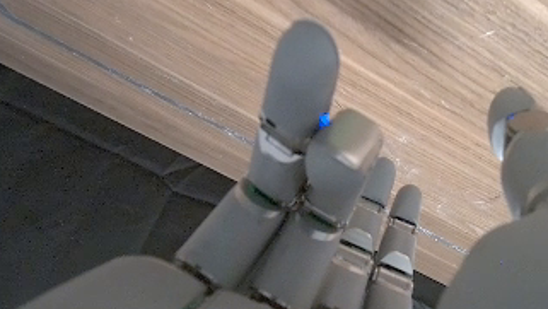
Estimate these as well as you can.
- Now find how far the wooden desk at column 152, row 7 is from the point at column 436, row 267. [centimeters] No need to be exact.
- ~53cm
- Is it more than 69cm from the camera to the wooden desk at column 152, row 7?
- no
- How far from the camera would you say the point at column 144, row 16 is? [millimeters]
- ~360mm
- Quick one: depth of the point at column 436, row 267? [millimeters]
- ~607mm
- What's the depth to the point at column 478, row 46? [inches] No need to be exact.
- ~8in
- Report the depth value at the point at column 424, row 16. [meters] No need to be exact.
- ~0.20m
